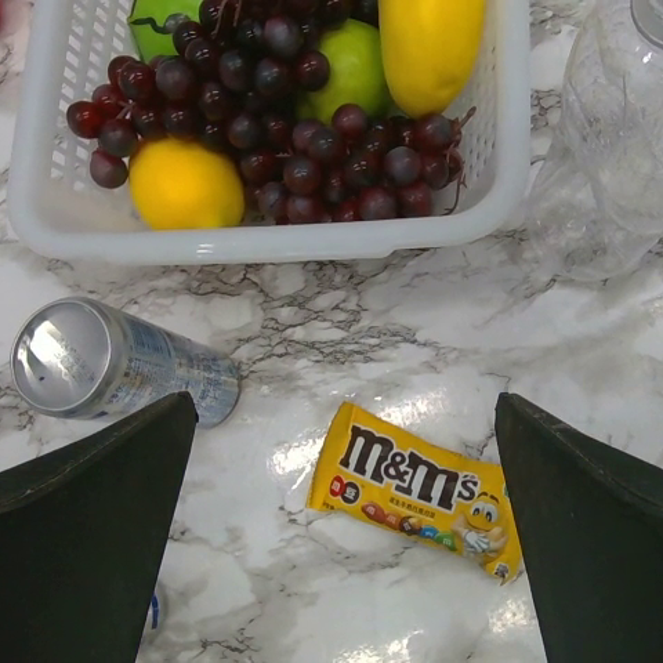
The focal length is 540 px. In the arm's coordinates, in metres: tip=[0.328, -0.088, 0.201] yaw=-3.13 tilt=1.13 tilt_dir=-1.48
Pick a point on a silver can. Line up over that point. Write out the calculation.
Silver can: pixel (87, 359)
Where the gripper would land: (405, 441)
Gap right in the picture ~ -0.116 m
Gap up in the picture ~ 0.026 m
Picture right, in the arm's axes = (cos(yaw), sin(yaw)) = (cos(-3.13), sin(-3.13)) = (-1.000, -0.012)
Picture up, in the arm's axes = (-sin(yaw), cos(yaw)) = (0.012, -1.000)
Move = gap right * picture right + gap up * picture up = -0.116 * (-1.000, -0.012) + 0.026 * (0.012, -1.000) = (0.116, -0.025) m
Target = tip + move = (0.328, -0.088) + (0.116, -0.025) = (0.444, -0.113) m
Length of the move = sqrt(0.116**2 + (-0.025)**2) = 0.119 m
Lined up before the move (within 0.02 m)? 0.119 >= 0.02, so no
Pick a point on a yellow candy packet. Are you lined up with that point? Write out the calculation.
Yellow candy packet: pixel (379, 475)
Where the gripper would land: (405, 441)
Gap right in the picture ~ -0.015 m
Gap up in the picture ~ -0.020 m
Picture right, in the arm's axes = (cos(yaw), sin(yaw)) = (cos(-3.13), sin(-3.13)) = (-1.000, -0.012)
Picture up, in the arm's axes = (-sin(yaw), cos(yaw)) = (0.012, -1.000)
Move = gap right * picture right + gap up * picture up = -0.015 * (-1.000, -0.012) + (-0.020) * (0.012, -1.000) = (0.015, 0.020) m
Target = tip + move = (0.328, -0.088) + (0.015, 0.020) = (0.343, -0.068) m
Length of the move = sqrt(0.015**2 + 0.020**2) = 0.025 m
Lined up (within 0.02 m)? 0.025 >= 0.02, so no
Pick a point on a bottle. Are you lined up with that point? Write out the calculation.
Bottle: pixel (652, 116)
Where the gripper would land: (405, 441)
Gap right in the picture ~ 0.097 m
Gap up in the picture ~ 0.092 m
Picture right, in the arm's axes = (cos(yaw), sin(yaw)) = (cos(-3.13), sin(-3.13)) = (-1.000, -0.012)
Picture up, in the arm's axes = (-sin(yaw), cos(yaw)) = (0.012, -1.000)
Move = gap right * picture right + gap up * picture up = 0.097 * (-1.000, -0.012) + 0.092 * (0.012, -1.000) = (-0.096, -0.093) m
Target = tip + move = (0.328, -0.088) + (-0.096, -0.093) = (0.232, -0.181) m
Length of the move = sqrt((-0.096)**2 + (-0.093)**2) = 0.134 m
Lined up (within 0.02 m)? 0.134 >= 0.02, so no
